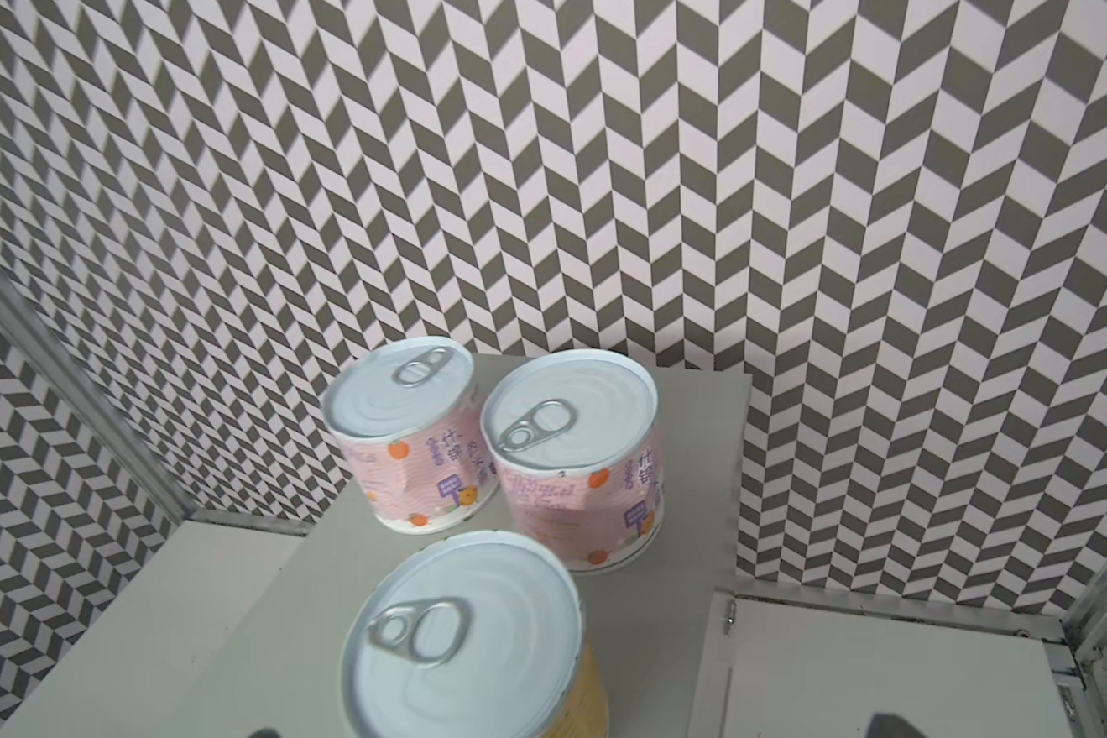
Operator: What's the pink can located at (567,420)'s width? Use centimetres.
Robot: 6.3 cm
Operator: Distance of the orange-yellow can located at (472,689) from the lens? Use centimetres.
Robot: 15.6 cm
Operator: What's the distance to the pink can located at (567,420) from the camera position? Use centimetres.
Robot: 23.1 cm
